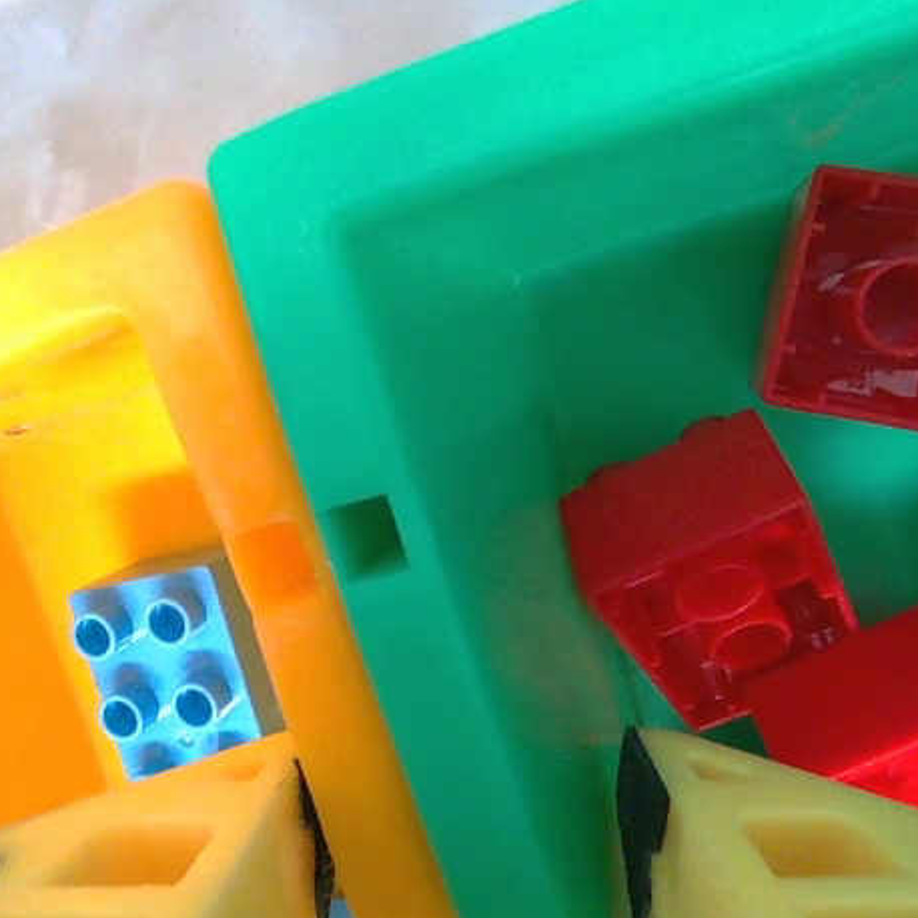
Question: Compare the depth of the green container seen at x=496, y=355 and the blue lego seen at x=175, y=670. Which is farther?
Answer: the blue lego

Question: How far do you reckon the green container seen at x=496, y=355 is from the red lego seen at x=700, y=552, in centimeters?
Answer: About 4.0 cm apart.

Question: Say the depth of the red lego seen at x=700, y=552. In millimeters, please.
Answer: Somewhere near 110 mm.

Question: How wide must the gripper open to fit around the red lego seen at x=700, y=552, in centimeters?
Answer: I'd estimate 3.2 cm.

